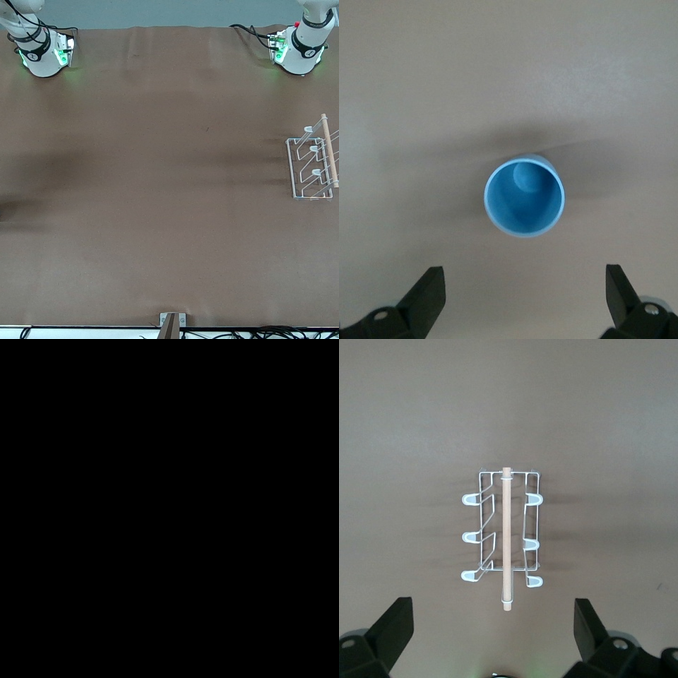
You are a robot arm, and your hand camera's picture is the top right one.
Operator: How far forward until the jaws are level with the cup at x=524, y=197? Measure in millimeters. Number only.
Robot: 198
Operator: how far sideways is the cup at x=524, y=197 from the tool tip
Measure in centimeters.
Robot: left by 1.2
